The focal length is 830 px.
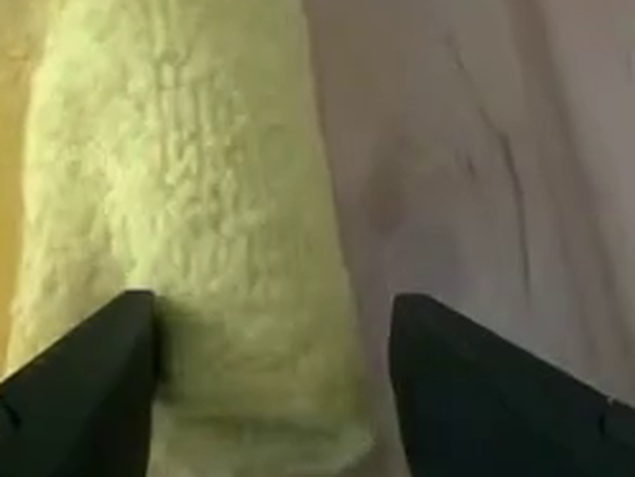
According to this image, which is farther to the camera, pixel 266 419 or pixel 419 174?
pixel 419 174

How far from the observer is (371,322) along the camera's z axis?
13.6cm

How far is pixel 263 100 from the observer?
0.120 metres

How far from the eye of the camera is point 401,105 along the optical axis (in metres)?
0.151

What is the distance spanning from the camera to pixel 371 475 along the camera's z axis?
0.416ft

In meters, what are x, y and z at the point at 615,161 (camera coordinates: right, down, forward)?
(0.049, -0.013, 0.143)

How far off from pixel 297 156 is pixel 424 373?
0.039 metres

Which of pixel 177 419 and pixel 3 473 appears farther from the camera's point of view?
pixel 177 419

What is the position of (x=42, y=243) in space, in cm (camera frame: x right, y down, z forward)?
(-4.1, 0.1, 11.8)

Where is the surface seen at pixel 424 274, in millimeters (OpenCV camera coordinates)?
(17, 6, 139)

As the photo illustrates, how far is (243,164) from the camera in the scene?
4.55 inches

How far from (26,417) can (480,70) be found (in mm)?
109

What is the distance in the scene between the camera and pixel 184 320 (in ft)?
0.358

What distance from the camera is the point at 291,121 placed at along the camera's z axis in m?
0.122

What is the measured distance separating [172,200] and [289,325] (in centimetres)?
2.4

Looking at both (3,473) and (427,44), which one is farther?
(427,44)

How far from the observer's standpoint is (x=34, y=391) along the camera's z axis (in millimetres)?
72

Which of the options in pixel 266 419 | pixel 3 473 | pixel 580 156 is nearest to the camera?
pixel 3 473

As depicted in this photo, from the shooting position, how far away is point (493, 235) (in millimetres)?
140

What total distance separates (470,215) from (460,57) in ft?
0.102

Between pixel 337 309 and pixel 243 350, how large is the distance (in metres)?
0.015

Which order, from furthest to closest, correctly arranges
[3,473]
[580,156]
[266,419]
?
[580,156] > [266,419] > [3,473]
